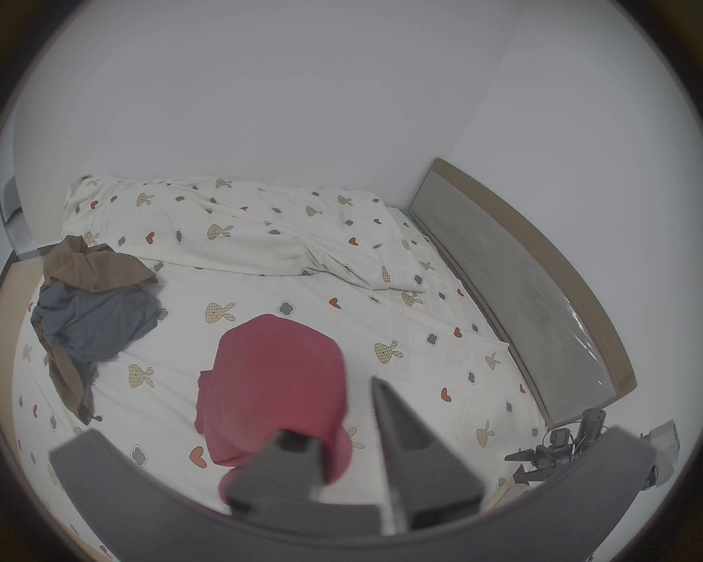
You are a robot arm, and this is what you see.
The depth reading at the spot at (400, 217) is 1.164m.
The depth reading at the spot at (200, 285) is 0.455m.
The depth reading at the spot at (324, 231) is 0.709m.
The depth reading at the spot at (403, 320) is 0.605m.
